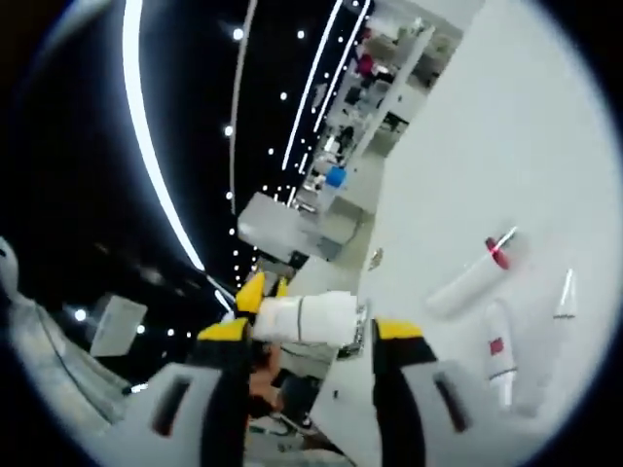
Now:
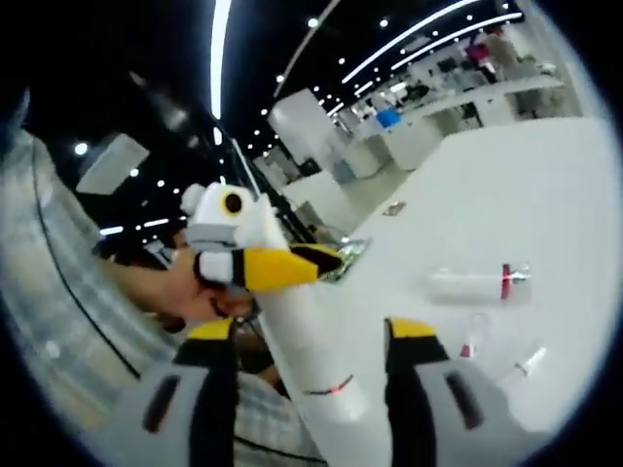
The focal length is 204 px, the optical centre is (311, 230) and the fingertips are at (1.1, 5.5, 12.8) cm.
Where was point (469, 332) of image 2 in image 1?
[492, 324]
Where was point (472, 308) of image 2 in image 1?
[484, 301]
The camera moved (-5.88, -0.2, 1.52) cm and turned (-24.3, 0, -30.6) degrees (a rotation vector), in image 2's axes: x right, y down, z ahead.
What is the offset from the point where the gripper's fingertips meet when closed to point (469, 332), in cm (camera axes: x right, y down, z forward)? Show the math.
Same point in image 1: (492, 324)
Lens distortion: too large to triangulate
Depth by eye ≈ 15.5 cm
Right of the camera ≈ 17.9 cm
Down from the camera ≈ 11.5 cm
From the fingertips = (right, down, depth) - fingertips = (17.9, 11.5, 15.5) - (1.1, 5.5, 12.8) = (16.8, 6.0, 2.7) cm
If I closed now, would that point be between the fingertips? no
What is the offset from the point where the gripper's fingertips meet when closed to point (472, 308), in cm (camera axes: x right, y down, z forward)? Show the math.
Same point in image 1: (484, 301)
Lens distortion: too large to triangulate
Depth by eye ≈ 19.0 cm
Right of the camera ≈ 21.3 cm
Down from the camera ≈ 10.3 cm
From the fingertips = (right, down, depth) - fingertips = (21.3, 10.3, 19.0) - (1.1, 5.5, 12.8) = (20.2, 4.8, 6.2) cm
If I closed now, would that point be between the fingertips? no
